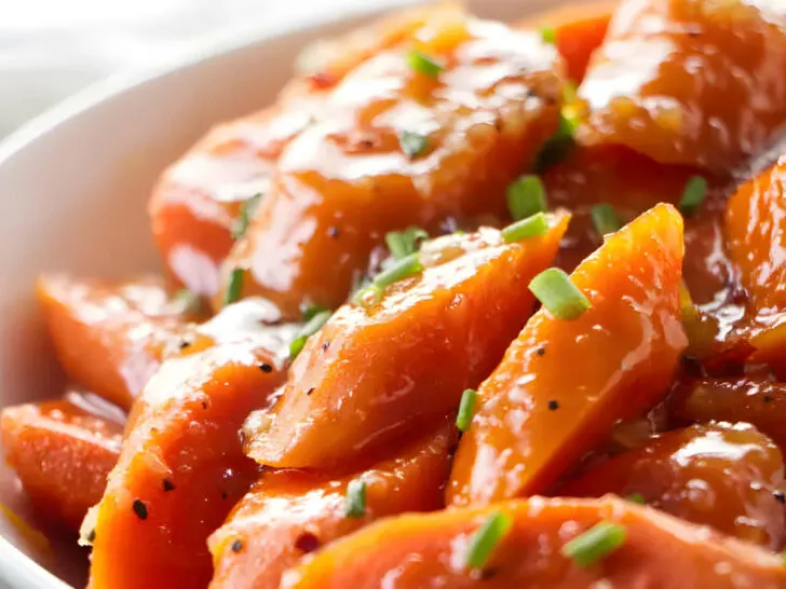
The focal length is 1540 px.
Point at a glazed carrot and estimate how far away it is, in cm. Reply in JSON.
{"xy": [401, 158], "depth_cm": 20.1}
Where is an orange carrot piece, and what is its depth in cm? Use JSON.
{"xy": [404, 350], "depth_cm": 17.4}
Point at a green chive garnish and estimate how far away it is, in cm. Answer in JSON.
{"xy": [595, 544], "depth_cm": 14.7}
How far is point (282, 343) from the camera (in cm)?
19.4
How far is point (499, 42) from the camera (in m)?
0.216
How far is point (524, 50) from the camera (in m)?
0.214
